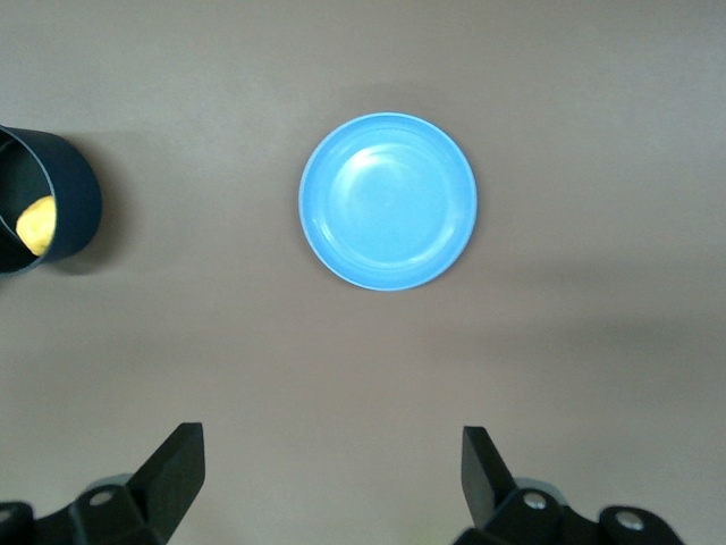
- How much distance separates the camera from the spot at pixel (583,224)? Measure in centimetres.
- 49.9 centimetres
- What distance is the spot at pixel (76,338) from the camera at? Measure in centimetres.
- 59.9 centimetres
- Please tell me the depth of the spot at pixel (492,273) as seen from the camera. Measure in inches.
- 20.5 inches
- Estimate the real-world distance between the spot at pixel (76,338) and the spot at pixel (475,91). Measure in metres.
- 0.606 metres
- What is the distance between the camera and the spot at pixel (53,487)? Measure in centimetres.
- 65.8 centimetres
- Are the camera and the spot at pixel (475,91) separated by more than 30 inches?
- No
